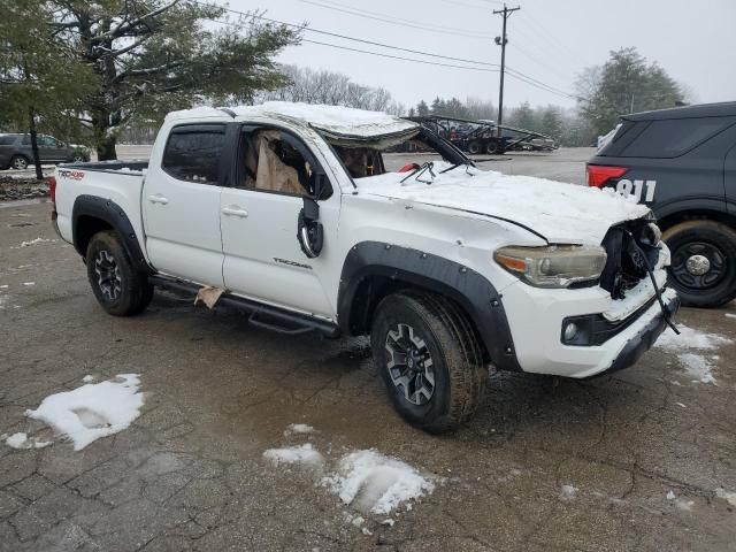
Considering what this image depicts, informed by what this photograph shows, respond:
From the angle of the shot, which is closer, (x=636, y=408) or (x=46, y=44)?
(x=636, y=408)

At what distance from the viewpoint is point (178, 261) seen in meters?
4.47

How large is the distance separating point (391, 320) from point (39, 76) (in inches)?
560

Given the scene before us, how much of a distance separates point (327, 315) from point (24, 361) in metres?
2.44

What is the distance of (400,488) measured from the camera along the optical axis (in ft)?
9.04

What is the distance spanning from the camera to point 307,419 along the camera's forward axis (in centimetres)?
344

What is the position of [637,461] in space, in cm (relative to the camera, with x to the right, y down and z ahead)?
(139, 95, 296)

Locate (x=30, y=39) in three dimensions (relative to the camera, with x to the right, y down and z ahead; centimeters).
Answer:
(-796, -558, 1362)

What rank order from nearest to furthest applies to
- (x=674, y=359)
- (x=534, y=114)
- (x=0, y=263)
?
(x=674, y=359) → (x=0, y=263) → (x=534, y=114)

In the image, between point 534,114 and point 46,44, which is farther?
point 534,114

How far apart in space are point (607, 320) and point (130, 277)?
154 inches

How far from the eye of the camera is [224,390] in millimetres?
3844

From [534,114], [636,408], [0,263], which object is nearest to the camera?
[636,408]

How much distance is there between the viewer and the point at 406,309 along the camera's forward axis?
313 centimetres

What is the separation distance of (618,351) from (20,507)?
2906 millimetres

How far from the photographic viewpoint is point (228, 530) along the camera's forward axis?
8.17 ft

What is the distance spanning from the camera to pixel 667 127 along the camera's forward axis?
546cm

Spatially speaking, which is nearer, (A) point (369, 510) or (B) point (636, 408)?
(A) point (369, 510)

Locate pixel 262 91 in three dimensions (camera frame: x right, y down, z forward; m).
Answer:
(-3.82, -6.70, 20.94)

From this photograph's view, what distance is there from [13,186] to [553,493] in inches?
694

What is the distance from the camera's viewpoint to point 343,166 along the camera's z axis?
11.7 feet

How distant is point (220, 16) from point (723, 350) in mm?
19307

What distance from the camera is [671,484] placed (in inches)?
109
